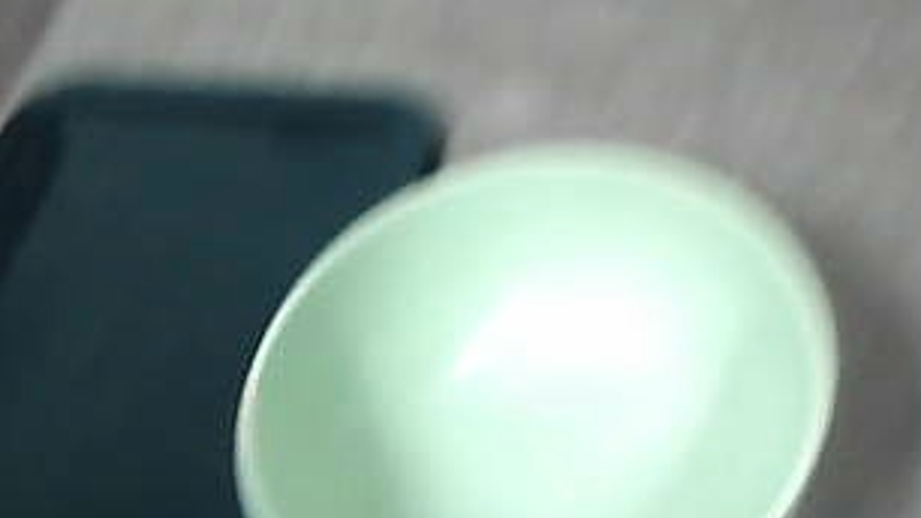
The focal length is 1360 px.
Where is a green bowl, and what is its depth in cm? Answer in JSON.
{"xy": [543, 386], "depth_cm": 37.9}
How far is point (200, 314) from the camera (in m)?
0.413
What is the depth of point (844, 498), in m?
0.336
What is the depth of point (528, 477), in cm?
36.4
